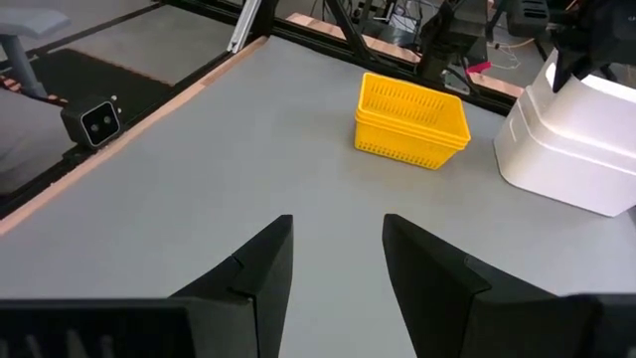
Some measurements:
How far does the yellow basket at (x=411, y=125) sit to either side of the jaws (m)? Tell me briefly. 0.109 meters to the right, more or less.
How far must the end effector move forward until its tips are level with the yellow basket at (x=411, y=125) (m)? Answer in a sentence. I'd say 0.312 meters.
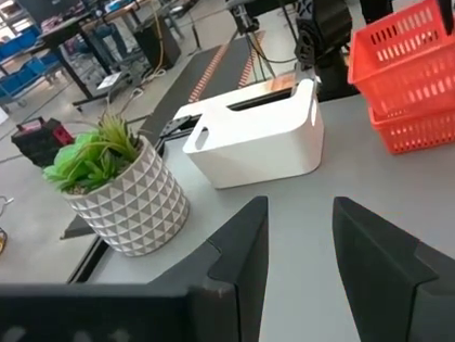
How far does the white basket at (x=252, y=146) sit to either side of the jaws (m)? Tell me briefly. 0.035 meters to the left, more or less.
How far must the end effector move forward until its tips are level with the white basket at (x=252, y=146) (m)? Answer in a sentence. I'd say 0.383 meters.
